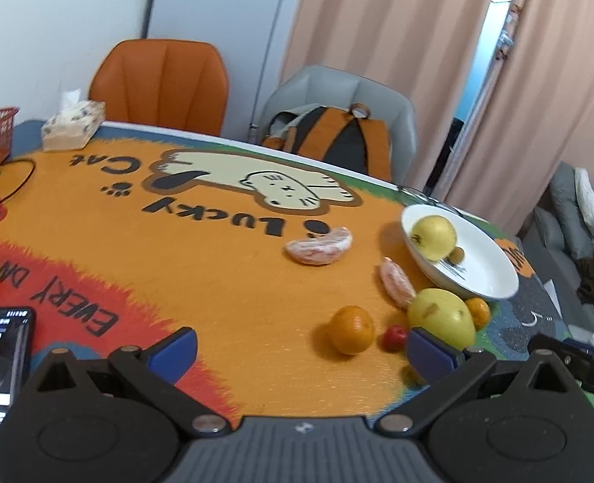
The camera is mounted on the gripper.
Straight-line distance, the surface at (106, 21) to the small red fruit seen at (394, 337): 1.14 meters.
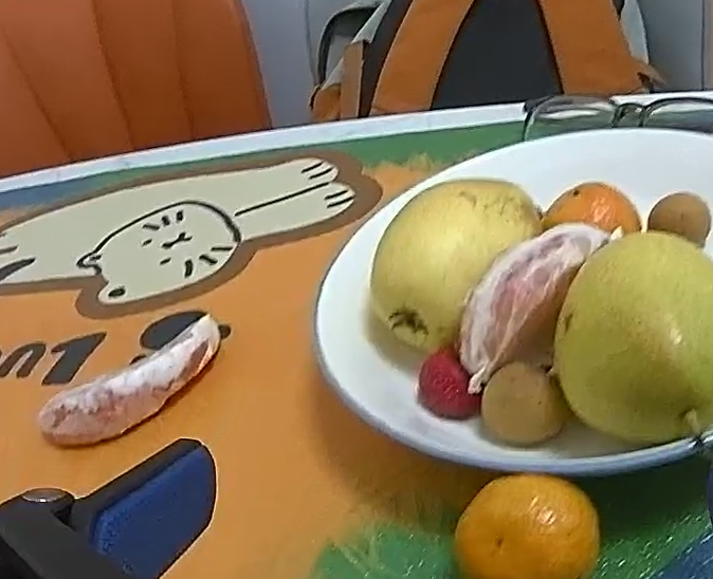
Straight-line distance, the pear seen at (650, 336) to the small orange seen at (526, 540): 0.07 meters.
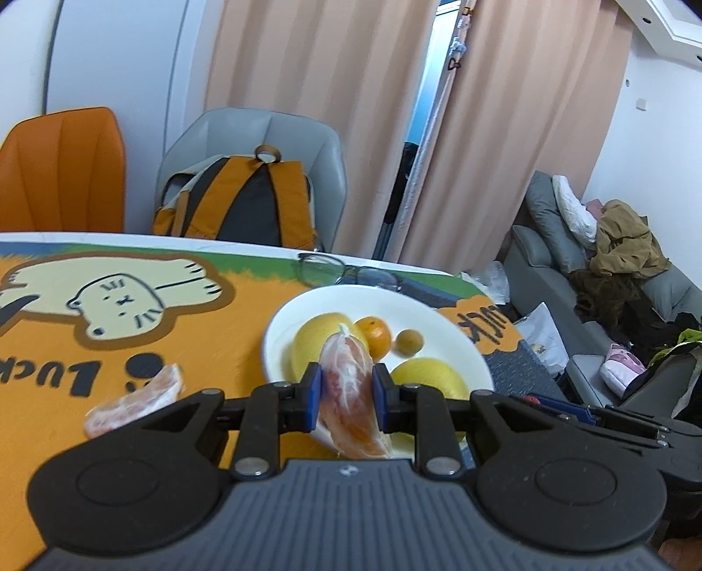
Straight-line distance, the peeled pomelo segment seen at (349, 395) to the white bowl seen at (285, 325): 0.15 meters.
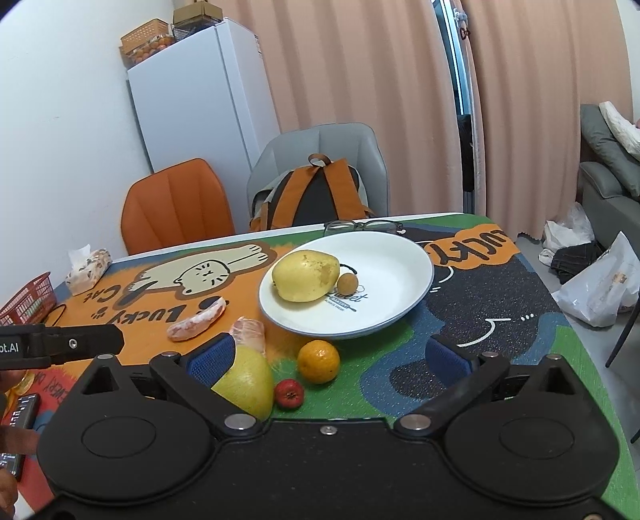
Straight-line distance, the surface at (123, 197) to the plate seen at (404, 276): 1.19 meters.
